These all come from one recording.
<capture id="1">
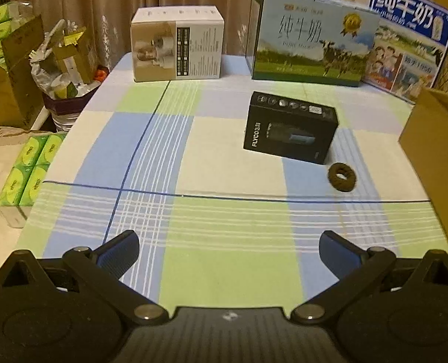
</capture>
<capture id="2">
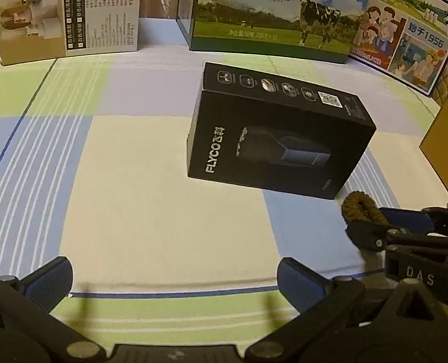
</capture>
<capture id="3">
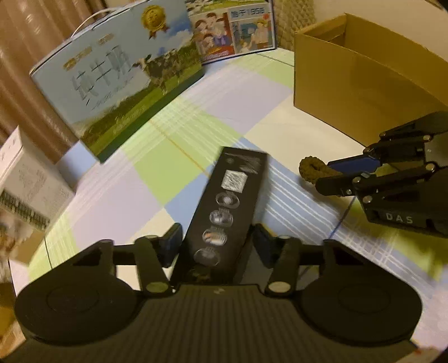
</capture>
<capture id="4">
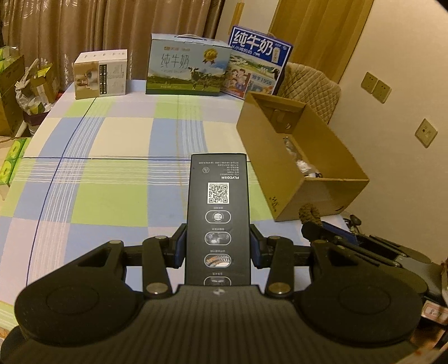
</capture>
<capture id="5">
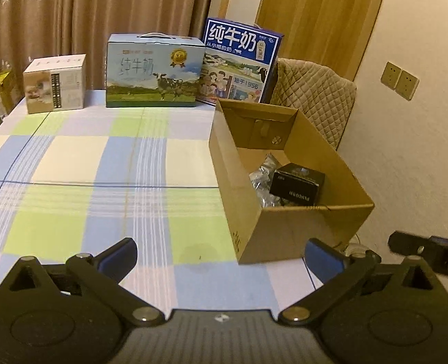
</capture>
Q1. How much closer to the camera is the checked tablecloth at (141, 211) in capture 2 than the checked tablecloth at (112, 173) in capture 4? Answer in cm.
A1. 19.1cm.

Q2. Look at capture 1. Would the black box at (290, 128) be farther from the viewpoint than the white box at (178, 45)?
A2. No.

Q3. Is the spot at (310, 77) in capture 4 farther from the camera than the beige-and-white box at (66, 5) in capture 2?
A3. Yes.

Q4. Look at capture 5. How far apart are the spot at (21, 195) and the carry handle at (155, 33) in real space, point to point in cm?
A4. 58.8cm.

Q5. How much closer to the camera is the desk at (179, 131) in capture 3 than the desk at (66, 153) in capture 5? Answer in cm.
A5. 18.0cm.

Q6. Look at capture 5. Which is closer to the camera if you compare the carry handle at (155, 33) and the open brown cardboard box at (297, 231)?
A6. The open brown cardboard box.

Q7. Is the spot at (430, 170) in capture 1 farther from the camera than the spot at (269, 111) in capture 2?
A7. Yes.

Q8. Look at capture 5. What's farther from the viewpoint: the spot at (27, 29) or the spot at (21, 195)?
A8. The spot at (27, 29).

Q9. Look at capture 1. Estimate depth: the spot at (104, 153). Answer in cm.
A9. 39.2cm.

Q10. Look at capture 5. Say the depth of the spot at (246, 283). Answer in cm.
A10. 37.7cm.

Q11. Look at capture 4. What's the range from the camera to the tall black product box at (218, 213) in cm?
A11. 13.8cm.

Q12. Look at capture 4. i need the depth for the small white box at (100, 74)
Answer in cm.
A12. 53.4cm.

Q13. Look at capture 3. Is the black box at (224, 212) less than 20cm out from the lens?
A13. Yes.

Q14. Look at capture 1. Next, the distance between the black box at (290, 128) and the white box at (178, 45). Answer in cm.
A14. 29.3cm.

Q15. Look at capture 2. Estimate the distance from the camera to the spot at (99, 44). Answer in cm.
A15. 34.7cm.

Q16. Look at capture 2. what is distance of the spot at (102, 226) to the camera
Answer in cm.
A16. 19.9cm.

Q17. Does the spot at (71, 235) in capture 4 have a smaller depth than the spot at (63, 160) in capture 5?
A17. Yes.

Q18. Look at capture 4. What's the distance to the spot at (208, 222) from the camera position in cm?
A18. 13.5cm.

